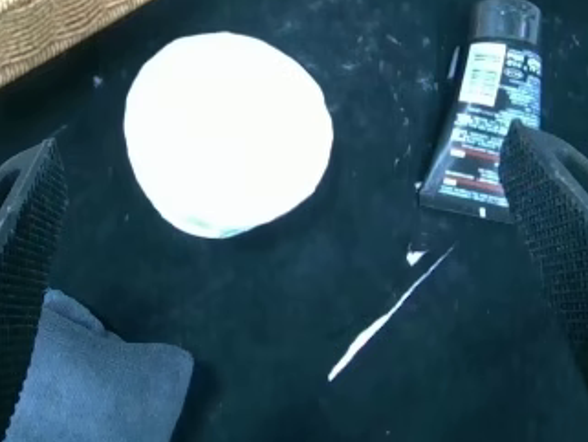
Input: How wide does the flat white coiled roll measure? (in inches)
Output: 4
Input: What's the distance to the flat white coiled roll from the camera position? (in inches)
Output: 11
